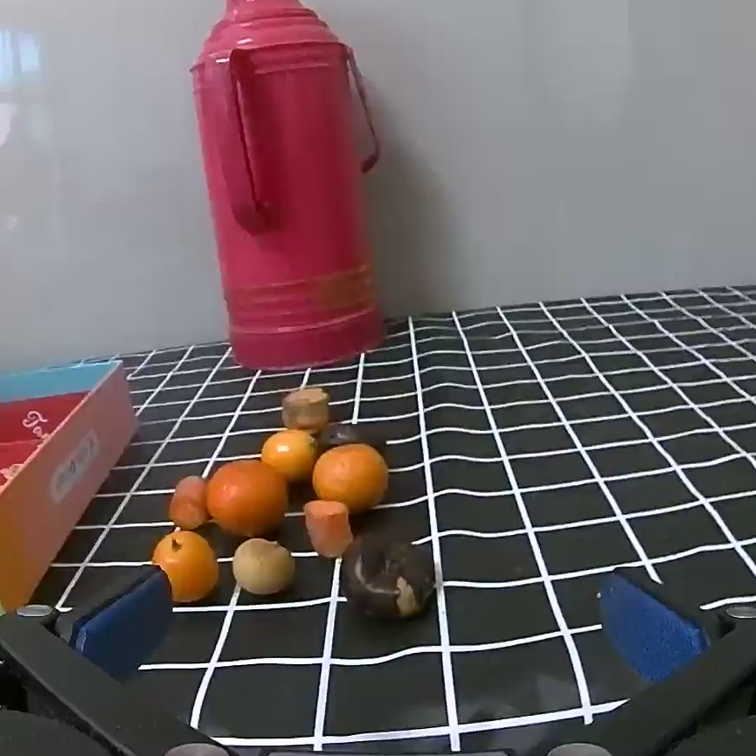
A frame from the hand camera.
Operator: Would rotating the camera to the right push the dull orange-green fruit seen at [182, 553] further from the centre of view?
Robot: yes
Operator: Interpolating halfway from the dark fruit seen at [391, 581] toward the dull orange-green fruit seen at [182, 553], is the new point to the right or left of where you started?
Robot: left
